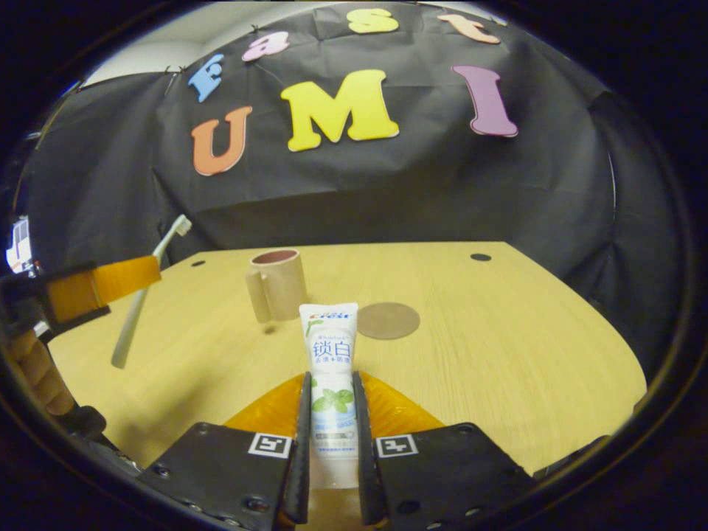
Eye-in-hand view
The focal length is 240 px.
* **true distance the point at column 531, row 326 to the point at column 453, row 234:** 0.439 metres.
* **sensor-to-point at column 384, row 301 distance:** 0.365 metres.
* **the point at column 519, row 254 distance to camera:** 0.510 metres.
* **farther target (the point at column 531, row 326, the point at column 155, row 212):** The point at column 155, row 212.
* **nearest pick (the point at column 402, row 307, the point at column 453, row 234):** The point at column 402, row 307.
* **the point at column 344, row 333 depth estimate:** 0.147 metres.
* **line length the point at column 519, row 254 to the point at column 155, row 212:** 1.513 metres.
